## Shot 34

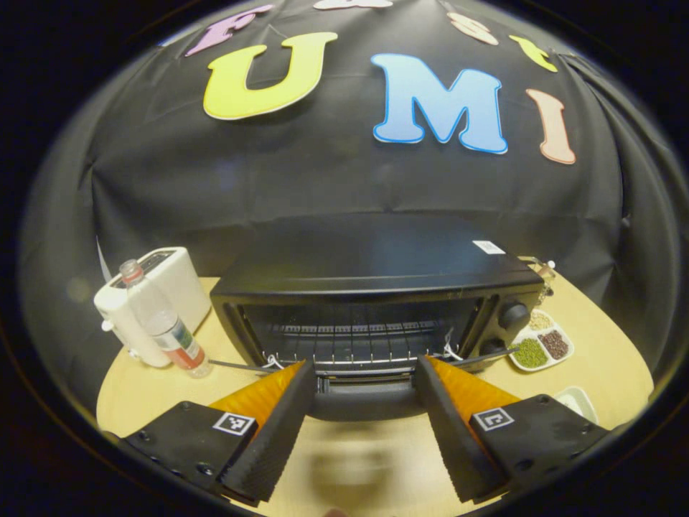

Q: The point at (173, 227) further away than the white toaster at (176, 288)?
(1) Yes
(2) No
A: (1)
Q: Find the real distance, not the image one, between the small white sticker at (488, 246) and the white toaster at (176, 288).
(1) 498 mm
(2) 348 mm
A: (1)
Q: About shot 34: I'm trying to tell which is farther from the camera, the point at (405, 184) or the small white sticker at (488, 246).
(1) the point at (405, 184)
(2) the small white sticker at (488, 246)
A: (1)
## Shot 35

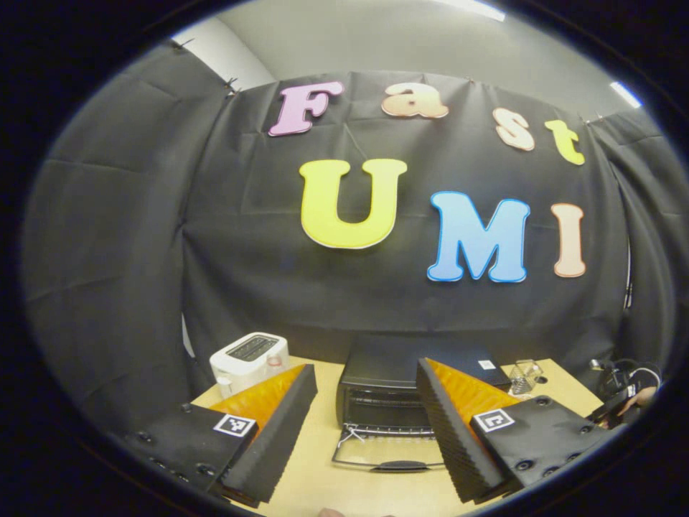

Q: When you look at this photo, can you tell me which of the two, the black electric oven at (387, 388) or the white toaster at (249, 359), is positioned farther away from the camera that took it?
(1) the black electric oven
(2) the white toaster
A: (2)
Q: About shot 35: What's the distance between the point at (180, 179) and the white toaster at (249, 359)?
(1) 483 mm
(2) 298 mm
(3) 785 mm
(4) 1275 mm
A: (3)
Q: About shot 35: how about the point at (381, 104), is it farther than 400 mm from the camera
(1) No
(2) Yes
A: (2)
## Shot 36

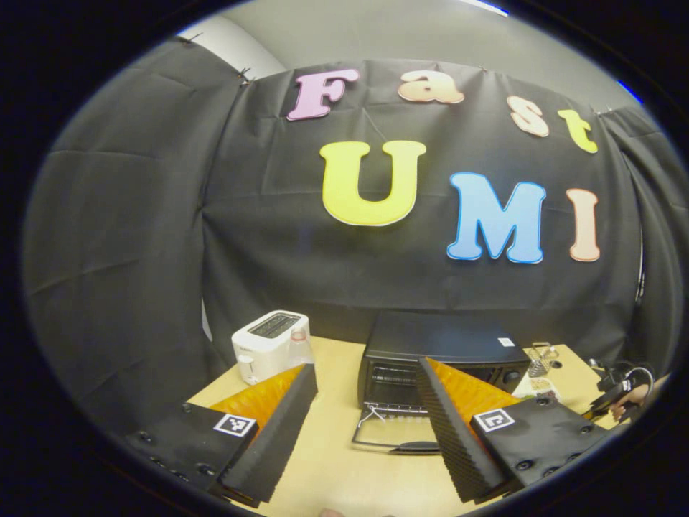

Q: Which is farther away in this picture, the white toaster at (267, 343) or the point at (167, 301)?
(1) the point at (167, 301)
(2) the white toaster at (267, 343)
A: (1)
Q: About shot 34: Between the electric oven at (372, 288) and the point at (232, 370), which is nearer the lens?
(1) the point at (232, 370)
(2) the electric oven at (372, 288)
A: (2)
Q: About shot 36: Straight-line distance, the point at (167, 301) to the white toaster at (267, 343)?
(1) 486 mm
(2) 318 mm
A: (1)
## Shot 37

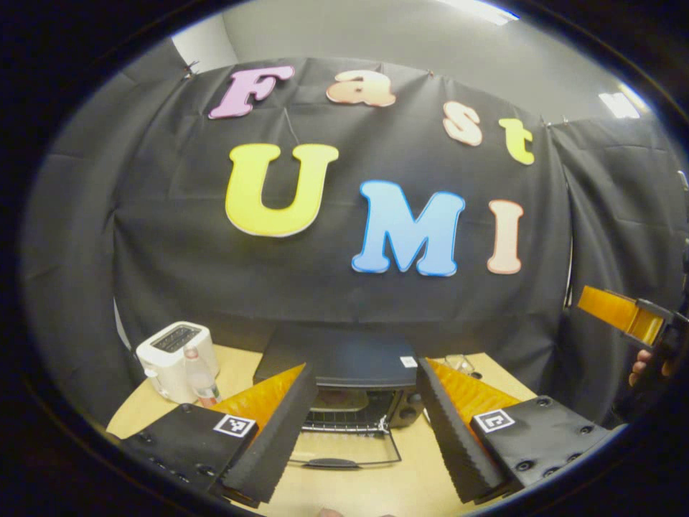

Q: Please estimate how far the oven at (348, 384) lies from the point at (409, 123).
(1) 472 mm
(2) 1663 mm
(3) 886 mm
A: (3)
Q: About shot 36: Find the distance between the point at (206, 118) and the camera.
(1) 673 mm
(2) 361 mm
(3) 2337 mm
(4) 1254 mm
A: (1)
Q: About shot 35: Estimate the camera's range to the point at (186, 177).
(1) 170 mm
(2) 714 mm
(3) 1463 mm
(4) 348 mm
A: (2)
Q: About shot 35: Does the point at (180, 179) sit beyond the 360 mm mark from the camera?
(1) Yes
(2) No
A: (1)
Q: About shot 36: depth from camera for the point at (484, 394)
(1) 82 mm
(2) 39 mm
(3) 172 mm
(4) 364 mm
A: (1)
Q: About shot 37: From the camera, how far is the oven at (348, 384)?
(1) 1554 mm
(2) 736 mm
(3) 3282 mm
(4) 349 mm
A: (4)
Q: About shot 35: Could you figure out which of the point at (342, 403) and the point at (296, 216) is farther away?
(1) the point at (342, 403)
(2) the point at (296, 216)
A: (2)
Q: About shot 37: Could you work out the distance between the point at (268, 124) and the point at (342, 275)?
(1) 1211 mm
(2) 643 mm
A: (2)
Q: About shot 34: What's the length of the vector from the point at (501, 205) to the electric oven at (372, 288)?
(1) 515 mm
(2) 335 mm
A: (1)
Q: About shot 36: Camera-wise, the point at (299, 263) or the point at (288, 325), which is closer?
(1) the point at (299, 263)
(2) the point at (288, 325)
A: (2)
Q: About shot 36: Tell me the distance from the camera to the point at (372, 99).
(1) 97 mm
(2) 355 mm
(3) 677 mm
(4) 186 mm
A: (3)
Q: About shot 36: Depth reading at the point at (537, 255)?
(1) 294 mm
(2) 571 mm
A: (2)
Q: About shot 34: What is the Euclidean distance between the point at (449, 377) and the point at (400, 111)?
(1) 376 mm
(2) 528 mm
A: (2)
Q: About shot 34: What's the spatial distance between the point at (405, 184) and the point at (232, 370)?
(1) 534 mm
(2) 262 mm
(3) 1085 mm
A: (1)
